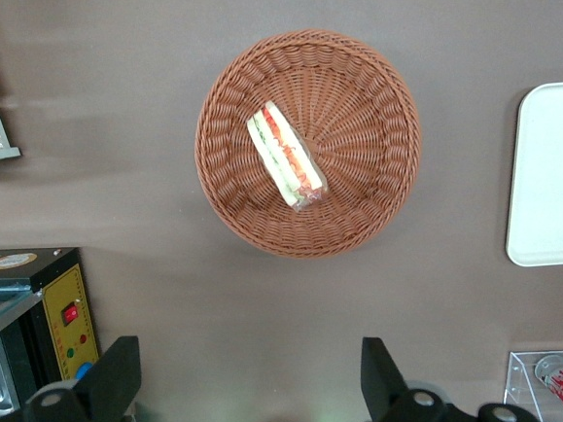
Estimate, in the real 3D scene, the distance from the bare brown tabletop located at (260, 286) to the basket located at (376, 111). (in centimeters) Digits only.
31.6
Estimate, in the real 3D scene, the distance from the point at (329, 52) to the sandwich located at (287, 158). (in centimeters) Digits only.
14.6
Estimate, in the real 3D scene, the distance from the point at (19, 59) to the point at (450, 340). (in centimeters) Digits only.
77.5
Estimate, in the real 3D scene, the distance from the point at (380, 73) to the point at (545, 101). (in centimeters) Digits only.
24.8
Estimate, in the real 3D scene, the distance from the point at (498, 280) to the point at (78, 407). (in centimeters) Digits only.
63.0
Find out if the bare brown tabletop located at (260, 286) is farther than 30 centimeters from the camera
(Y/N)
Y.
